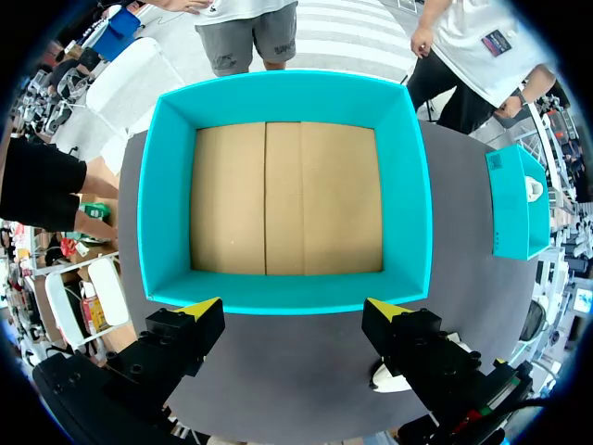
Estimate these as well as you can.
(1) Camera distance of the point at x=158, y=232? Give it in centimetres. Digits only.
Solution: 23
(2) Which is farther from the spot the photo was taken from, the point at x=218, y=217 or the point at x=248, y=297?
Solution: point at x=218, y=217
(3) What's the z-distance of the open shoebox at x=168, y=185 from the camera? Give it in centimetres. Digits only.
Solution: 26
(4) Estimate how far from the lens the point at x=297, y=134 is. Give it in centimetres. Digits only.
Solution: 33
